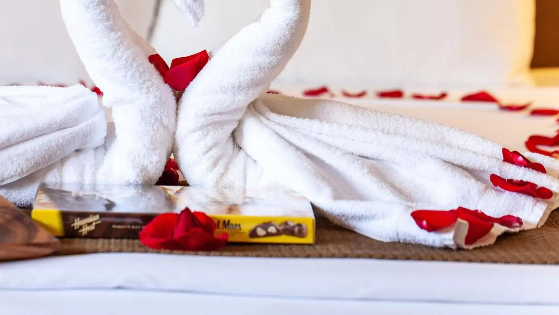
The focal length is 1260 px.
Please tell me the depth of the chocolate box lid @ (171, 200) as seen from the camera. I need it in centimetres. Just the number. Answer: 119.1
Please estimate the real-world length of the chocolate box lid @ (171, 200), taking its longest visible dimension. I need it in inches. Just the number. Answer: 10.3
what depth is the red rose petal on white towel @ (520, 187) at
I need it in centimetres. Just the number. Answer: 124.6
